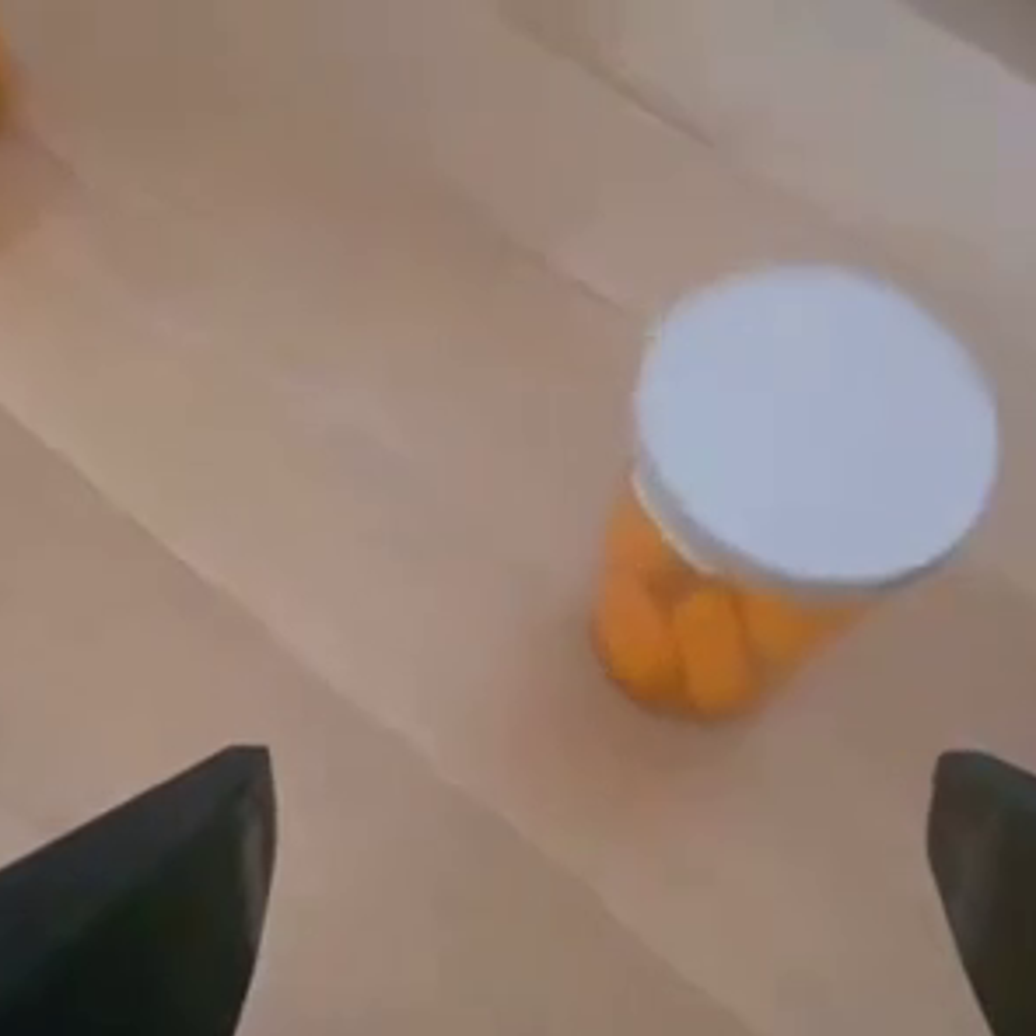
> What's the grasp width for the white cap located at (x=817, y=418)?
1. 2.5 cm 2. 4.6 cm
2
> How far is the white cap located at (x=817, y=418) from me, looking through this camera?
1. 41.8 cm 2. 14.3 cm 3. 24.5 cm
2
